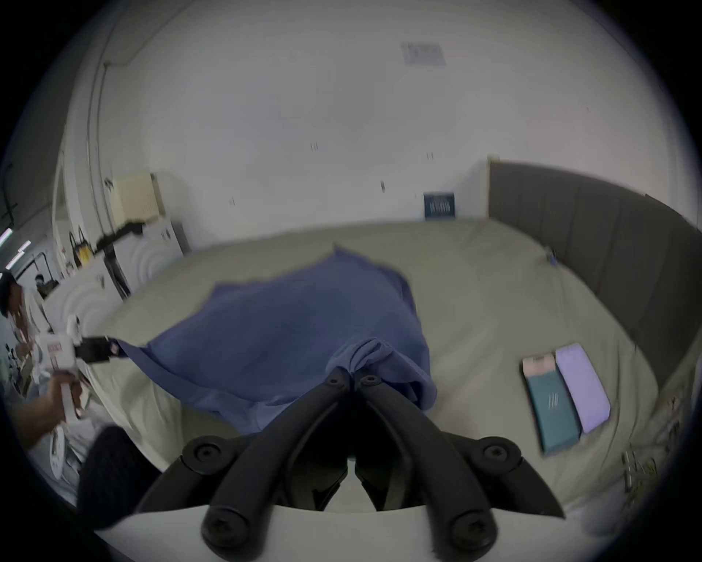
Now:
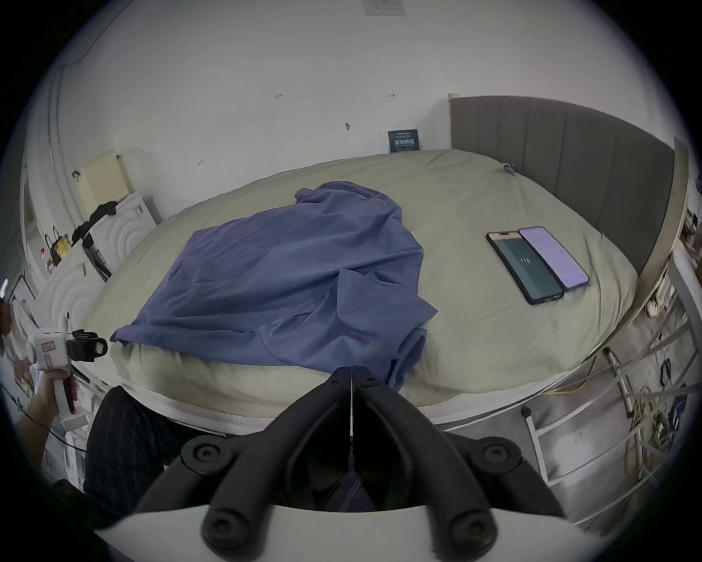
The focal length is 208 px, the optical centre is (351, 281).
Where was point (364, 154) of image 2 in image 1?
[397, 216]
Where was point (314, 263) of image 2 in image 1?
hidden
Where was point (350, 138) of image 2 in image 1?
[384, 198]
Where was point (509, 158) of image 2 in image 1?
[551, 240]
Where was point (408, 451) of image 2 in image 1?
on the gripper
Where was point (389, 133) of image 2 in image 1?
[425, 195]
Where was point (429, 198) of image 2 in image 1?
[464, 303]
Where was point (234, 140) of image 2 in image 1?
[267, 184]
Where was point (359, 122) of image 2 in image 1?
[393, 182]
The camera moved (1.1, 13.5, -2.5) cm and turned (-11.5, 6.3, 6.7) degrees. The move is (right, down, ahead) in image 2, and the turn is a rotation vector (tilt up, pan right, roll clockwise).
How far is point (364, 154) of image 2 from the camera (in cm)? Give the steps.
Match in image 1: (397, 216)
Lens distortion: too large to triangulate
Estimated depth ≈ 107.2 cm
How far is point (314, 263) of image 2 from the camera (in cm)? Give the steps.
Match in image 1: hidden, so can't triangulate
Estimated depth ≈ 30.6 cm
